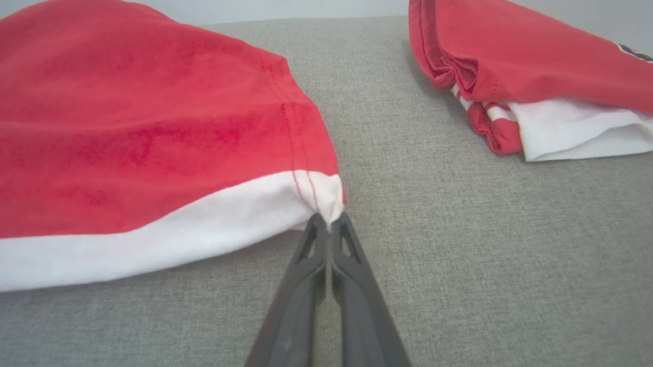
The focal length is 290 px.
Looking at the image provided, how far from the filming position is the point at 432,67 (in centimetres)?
19.2

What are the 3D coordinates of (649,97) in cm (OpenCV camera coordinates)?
(21.3, -5.7, 17.0)

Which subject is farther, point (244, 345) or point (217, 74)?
point (217, 74)

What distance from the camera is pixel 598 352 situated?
0.102 meters

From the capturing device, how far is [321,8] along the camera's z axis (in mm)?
505

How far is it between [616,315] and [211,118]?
19.8cm

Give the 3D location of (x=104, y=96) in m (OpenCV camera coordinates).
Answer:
(-0.109, -0.043, 0.142)

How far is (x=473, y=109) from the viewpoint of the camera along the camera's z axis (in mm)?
170

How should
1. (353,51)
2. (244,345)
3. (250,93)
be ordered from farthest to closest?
(353,51)
(250,93)
(244,345)

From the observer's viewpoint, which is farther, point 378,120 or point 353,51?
point 353,51

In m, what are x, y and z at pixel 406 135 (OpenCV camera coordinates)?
(0.048, -0.029, 0.171)

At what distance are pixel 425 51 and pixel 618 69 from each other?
0.132 m

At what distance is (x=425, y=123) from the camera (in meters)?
0.178

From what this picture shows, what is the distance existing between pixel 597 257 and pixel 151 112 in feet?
0.733

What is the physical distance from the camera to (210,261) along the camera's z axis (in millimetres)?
122

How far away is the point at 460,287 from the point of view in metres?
0.117

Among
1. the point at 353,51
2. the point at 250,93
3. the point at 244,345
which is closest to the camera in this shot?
the point at 244,345

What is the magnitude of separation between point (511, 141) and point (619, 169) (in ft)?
0.242

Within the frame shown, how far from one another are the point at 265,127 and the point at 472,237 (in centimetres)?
11.0

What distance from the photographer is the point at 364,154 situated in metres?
0.160

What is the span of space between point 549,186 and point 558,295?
6.2cm

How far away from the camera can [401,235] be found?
131mm
